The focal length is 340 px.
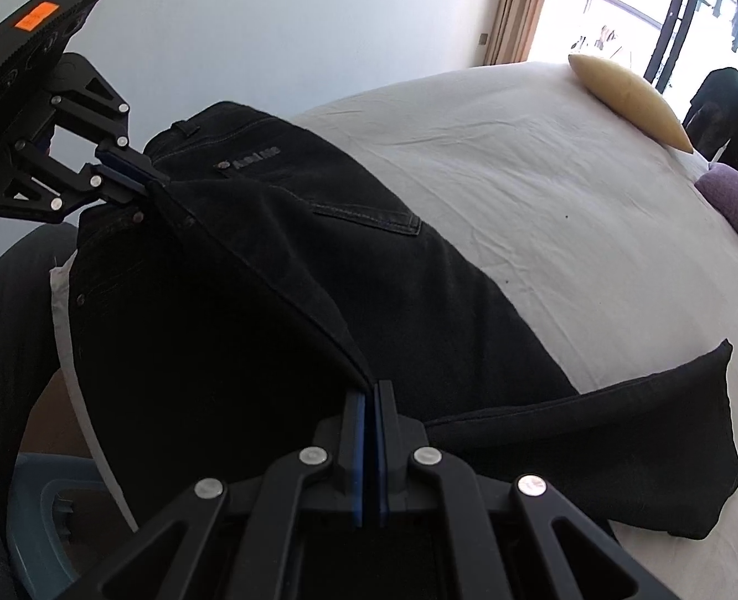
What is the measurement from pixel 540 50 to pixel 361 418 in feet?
8.99

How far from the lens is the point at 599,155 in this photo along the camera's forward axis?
43.1cm

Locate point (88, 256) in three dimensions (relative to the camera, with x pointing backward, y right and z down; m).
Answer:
(-0.191, -0.209, -0.033)

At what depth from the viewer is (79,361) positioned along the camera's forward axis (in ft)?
0.53

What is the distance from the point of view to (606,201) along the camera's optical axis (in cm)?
35.6

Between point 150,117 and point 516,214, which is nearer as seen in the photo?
point 516,214

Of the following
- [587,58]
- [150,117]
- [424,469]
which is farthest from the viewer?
[150,117]

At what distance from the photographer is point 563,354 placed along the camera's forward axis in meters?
0.23

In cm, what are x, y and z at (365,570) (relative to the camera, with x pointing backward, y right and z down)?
(-13.4, -0.2, 13.7)

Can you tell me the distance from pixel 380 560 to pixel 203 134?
371 mm

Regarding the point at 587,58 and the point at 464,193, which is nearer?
the point at 464,193

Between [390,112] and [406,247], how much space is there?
0.24m

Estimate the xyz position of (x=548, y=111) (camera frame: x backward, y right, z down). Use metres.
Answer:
(-0.487, 0.325, -0.339)

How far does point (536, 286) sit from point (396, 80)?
63.23 inches

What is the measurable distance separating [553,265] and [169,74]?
103.3cm

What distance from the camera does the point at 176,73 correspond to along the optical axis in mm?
706

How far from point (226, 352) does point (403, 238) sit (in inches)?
5.26

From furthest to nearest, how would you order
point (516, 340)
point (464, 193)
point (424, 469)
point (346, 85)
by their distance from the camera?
point (346, 85), point (464, 193), point (516, 340), point (424, 469)

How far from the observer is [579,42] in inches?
66.88

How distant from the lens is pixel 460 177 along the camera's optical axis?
0.31 metres

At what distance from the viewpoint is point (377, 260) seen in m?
0.21

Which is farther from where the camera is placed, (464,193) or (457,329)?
(464,193)

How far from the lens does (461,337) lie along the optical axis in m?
0.20
